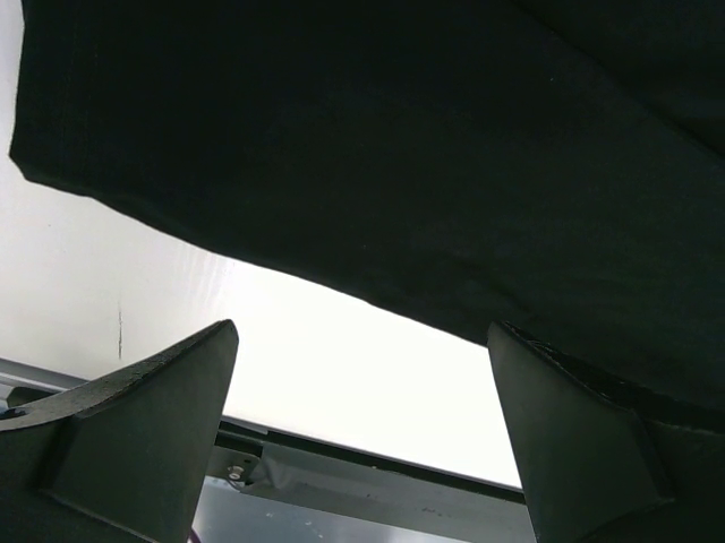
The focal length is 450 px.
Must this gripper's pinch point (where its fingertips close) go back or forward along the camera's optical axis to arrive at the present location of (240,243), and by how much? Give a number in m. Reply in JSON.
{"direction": "forward", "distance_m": 0.031}

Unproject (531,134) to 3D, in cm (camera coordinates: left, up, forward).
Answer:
(-5.6, 4.8, 15.5)

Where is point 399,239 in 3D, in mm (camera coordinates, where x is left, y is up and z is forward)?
(-13, 14, 180)

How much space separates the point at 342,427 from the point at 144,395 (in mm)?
285

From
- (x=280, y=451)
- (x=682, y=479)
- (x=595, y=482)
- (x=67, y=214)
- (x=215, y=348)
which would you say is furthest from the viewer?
(x=280, y=451)

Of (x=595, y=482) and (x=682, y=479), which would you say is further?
(x=595, y=482)

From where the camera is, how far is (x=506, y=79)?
14.4cm

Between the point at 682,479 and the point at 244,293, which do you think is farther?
the point at 244,293

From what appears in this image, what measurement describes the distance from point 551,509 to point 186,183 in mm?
152

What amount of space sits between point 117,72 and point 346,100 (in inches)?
2.82

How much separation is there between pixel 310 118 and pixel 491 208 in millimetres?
76

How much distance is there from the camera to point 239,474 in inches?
16.45

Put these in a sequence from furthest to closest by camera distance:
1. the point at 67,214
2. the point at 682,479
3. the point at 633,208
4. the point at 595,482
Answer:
the point at 67,214 > the point at 633,208 > the point at 595,482 > the point at 682,479

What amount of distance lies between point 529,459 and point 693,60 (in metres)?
0.125

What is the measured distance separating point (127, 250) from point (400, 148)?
156mm

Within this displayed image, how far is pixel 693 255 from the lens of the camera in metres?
0.187

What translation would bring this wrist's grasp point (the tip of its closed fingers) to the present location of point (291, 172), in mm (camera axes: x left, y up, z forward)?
(26, 54, 15)

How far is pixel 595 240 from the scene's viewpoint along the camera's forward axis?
18.6 cm

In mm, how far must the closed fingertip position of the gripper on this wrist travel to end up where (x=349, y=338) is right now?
124

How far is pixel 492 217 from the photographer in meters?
0.180

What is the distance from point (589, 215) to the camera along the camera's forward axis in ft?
0.581

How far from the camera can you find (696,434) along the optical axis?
58 mm

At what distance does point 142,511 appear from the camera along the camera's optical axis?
9.1cm

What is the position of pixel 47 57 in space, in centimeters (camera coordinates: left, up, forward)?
(9.8, 6.6, 14.0)

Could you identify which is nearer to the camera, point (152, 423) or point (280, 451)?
point (152, 423)

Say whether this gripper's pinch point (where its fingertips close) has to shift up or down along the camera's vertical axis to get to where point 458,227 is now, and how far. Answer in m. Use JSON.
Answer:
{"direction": "up", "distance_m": 0.036}

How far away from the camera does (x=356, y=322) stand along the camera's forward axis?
259 millimetres
